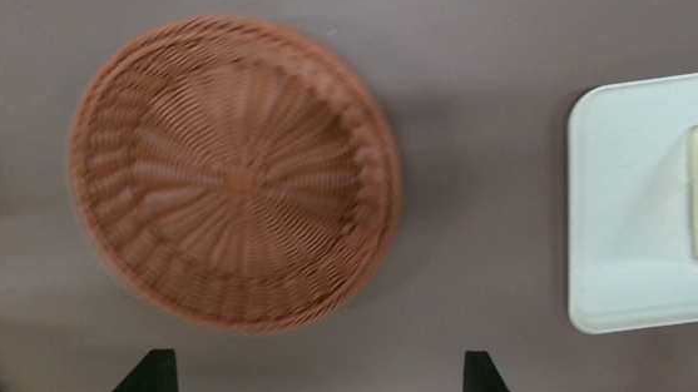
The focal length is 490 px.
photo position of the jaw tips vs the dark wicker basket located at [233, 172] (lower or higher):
lower
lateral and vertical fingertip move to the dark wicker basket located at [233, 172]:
107mm left; 30mm up
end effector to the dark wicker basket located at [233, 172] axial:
310mm
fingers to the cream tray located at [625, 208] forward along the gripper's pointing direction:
324mm
